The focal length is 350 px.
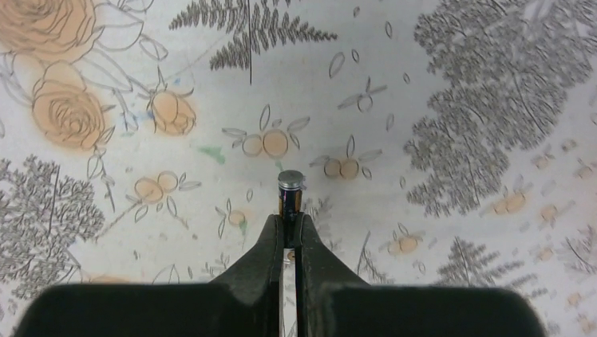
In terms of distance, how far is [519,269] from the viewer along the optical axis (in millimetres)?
209

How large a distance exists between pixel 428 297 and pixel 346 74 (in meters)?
0.119

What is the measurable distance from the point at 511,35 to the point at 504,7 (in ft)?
0.039

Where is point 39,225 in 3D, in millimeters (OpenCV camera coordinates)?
(-119, 26, 154)

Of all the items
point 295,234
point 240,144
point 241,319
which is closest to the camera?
point 241,319

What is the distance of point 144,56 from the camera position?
128mm

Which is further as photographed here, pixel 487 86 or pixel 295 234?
pixel 487 86

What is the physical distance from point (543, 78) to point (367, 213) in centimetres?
9.8

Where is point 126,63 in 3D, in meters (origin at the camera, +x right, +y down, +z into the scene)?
(-0.064, -0.039, 0.128)

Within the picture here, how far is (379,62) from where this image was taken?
140 millimetres

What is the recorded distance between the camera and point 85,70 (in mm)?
127

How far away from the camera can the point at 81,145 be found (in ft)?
0.458

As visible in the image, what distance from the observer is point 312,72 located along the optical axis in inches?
5.44

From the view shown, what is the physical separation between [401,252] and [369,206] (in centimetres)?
3.9

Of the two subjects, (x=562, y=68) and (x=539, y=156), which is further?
(x=539, y=156)

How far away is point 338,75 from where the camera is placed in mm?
140

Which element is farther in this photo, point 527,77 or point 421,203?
point 421,203

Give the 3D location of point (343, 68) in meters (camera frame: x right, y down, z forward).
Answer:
(0.018, -0.040, 0.139)

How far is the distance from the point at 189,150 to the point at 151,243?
5.5 cm

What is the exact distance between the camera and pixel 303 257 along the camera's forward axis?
9.4 centimetres

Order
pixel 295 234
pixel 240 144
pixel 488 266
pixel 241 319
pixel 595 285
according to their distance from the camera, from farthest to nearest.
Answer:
1. pixel 595 285
2. pixel 488 266
3. pixel 240 144
4. pixel 295 234
5. pixel 241 319

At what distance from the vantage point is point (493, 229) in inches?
7.50

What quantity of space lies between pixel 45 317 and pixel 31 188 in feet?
0.483
